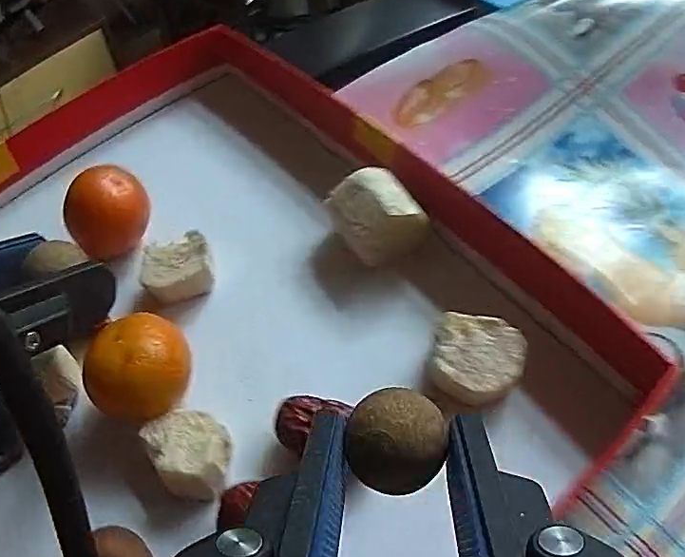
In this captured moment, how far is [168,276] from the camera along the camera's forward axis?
0.623 ft

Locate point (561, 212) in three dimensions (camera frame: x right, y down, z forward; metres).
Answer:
(0.086, -0.026, 0.220)

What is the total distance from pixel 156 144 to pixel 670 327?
23.2 centimetres

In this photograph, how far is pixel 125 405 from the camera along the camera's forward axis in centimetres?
15.4

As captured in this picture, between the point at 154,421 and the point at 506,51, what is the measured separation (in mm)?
226

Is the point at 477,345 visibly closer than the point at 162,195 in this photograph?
Yes

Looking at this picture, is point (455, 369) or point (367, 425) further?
point (455, 369)

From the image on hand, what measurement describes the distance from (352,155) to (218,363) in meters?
0.10

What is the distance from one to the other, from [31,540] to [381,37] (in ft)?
0.96

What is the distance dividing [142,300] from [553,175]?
0.560 feet

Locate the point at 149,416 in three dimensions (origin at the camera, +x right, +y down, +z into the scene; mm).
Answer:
(-55, 39, 156)

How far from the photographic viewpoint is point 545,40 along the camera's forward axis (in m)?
0.26

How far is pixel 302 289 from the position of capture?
0.654 ft

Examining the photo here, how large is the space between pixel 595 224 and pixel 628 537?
0.400 feet

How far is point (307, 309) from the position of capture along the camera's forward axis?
194mm

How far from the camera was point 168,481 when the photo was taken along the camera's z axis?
14.8 centimetres

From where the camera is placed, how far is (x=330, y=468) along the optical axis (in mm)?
98

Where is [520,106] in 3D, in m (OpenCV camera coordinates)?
(0.080, -0.078, 0.250)

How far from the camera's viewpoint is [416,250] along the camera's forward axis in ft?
0.67

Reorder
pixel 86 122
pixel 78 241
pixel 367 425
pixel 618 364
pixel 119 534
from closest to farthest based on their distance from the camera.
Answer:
1. pixel 367 425
2. pixel 119 534
3. pixel 618 364
4. pixel 78 241
5. pixel 86 122

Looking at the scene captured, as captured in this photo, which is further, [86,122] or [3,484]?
[86,122]

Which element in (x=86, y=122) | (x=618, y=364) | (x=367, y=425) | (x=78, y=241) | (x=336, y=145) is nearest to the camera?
(x=367, y=425)

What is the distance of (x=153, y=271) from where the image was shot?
0.19 m
